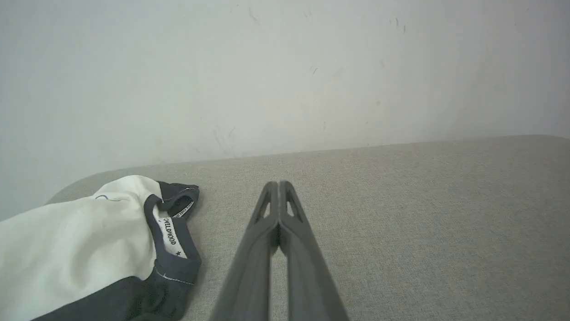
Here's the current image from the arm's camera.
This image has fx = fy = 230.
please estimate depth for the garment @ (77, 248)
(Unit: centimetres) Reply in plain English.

Its depth is about 19.4 cm.

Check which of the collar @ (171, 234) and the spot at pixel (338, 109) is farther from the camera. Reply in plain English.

Looks like the spot at pixel (338, 109).

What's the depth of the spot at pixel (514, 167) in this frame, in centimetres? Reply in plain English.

It's 35.0 cm away.

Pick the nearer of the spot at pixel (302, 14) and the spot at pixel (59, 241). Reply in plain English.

The spot at pixel (59, 241) is nearer.

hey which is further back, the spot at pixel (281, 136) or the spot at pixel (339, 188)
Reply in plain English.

The spot at pixel (281, 136), it's more distant.

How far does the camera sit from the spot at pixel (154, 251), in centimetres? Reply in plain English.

24.6 cm or so.

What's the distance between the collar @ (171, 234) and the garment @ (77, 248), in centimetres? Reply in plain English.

Close to 7.8 cm.

